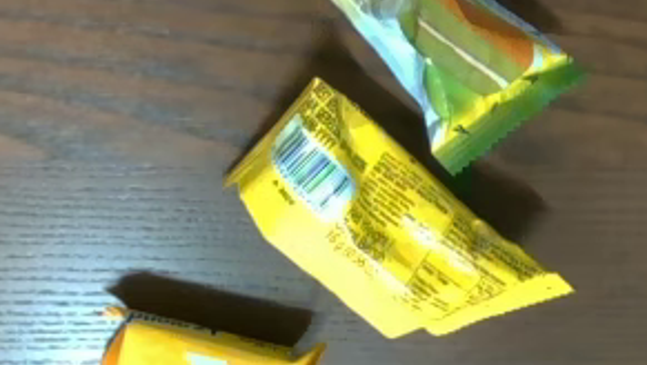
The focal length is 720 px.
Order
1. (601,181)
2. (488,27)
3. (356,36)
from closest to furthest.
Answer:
(488,27), (356,36), (601,181)

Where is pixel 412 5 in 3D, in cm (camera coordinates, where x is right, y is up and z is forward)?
(2.7, 5.3, 21.5)

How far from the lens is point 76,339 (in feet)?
0.84

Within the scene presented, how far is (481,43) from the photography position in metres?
0.22

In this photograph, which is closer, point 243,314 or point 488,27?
point 488,27

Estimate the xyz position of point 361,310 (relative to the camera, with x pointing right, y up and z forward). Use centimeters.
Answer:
(1.2, -4.2, 24.2)

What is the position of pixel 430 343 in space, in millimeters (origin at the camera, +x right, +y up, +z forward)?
(39, -59, 272)

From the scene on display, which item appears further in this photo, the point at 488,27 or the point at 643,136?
the point at 643,136

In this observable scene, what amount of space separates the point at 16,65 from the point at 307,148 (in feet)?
0.34

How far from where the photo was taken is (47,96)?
23.9 cm

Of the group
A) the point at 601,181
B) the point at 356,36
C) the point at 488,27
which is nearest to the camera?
the point at 488,27

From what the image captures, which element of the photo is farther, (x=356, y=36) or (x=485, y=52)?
(x=356, y=36)

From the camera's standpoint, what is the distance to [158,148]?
246 millimetres

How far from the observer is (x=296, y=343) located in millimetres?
266

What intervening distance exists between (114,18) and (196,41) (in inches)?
1.10

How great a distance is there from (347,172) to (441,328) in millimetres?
69

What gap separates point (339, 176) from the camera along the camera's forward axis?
0.730 ft

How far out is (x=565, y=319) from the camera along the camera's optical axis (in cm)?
27.7

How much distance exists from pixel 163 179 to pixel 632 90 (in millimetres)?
171

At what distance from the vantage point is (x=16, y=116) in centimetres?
23.9

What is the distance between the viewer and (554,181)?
266mm

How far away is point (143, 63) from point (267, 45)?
0.04m

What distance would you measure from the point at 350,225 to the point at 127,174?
7.9 cm
